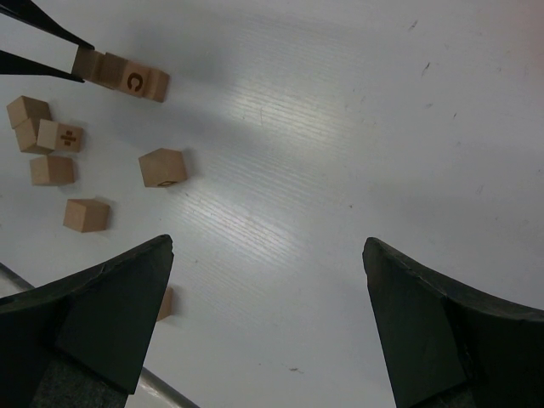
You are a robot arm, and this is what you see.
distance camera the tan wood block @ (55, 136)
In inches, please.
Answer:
From the viewpoint of this photo, the tan wood block @ (55, 136) is 14.1 in away.
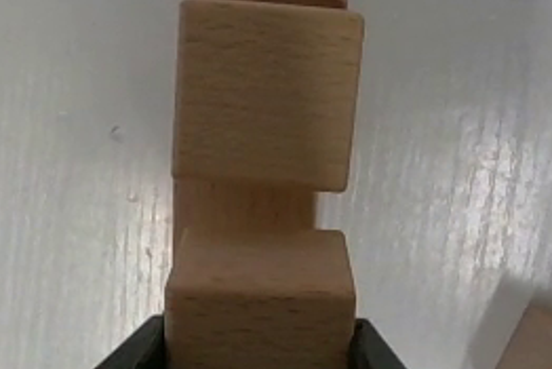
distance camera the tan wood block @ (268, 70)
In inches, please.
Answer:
From the viewpoint of this photo, the tan wood block @ (268, 70) is 5.2 in away.
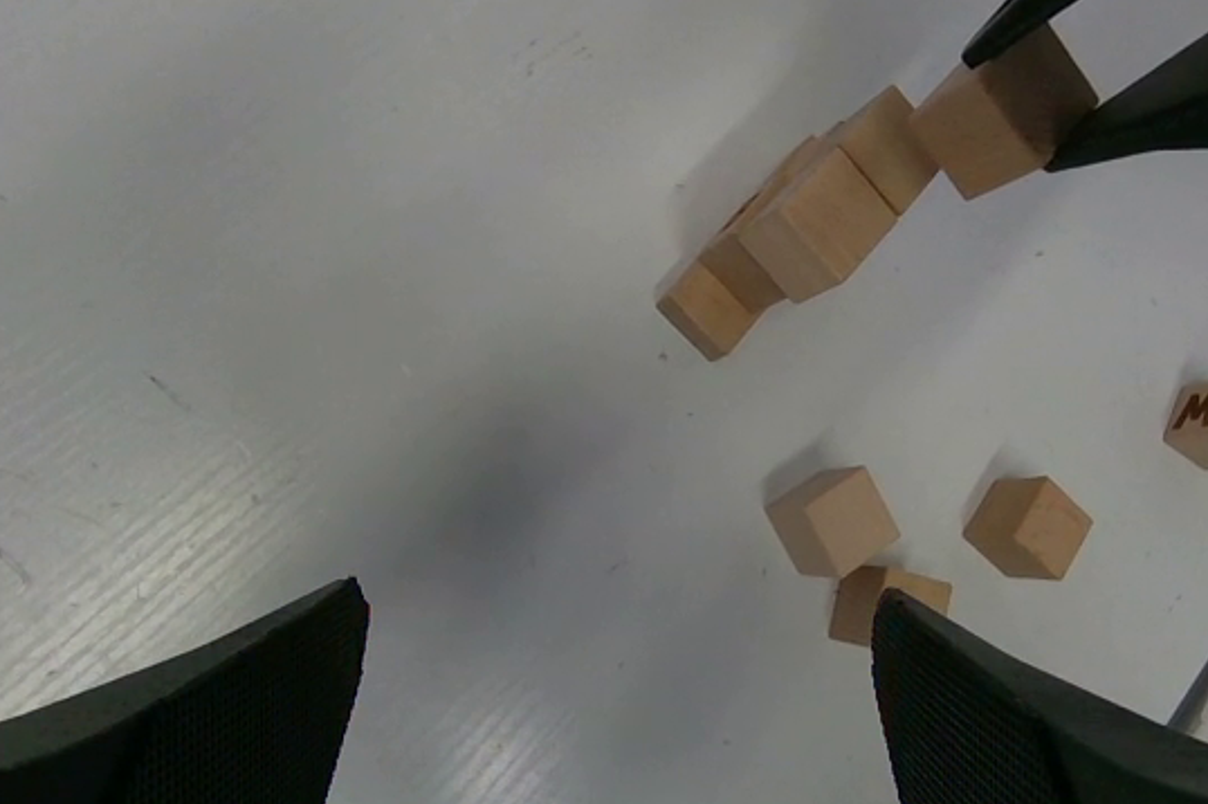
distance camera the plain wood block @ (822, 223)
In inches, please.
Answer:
From the viewpoint of this photo, the plain wood block @ (822, 223) is 10.2 in away.
